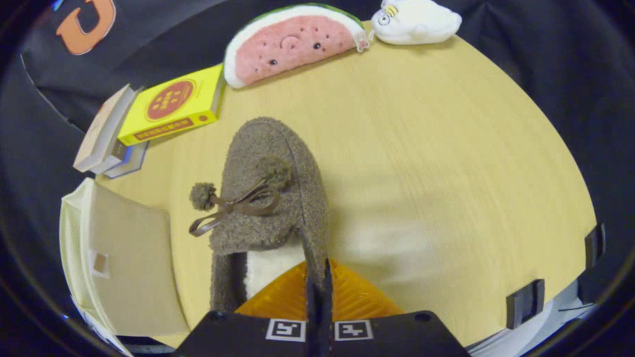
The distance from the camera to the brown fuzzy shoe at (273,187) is 144 millimeters.
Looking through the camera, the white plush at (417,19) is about 287 millimeters away.
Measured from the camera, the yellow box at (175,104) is 380 millimeters away.
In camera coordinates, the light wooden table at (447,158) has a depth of 259 millimeters.
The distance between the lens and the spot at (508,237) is 192 millimeters.
